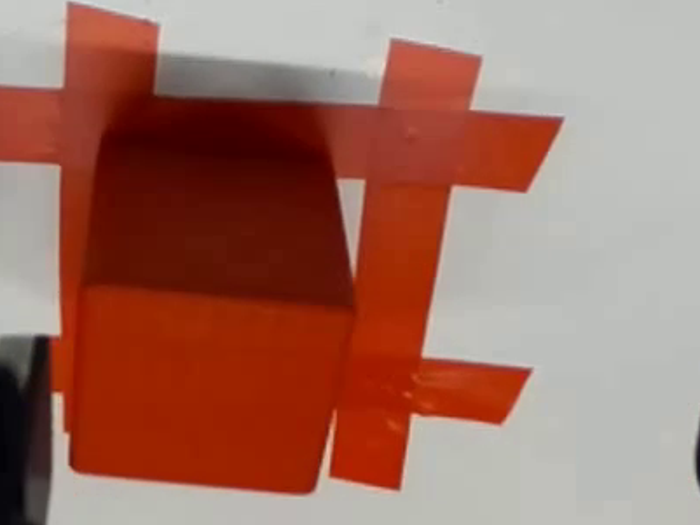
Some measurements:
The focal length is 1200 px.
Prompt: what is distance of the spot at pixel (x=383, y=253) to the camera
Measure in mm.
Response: Around 267 millimeters.

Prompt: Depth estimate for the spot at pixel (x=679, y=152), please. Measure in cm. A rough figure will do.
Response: Its depth is about 26 centimeters.

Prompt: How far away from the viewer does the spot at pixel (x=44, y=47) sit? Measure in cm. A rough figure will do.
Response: The spot at pixel (x=44, y=47) sits about 23 centimeters away.

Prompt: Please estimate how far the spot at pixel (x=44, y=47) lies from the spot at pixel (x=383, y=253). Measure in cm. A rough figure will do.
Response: About 9 centimeters, straight-line.

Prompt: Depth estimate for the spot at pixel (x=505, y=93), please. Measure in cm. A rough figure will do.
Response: The depth is 25 centimeters.

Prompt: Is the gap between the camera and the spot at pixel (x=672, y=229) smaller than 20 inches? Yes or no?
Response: yes

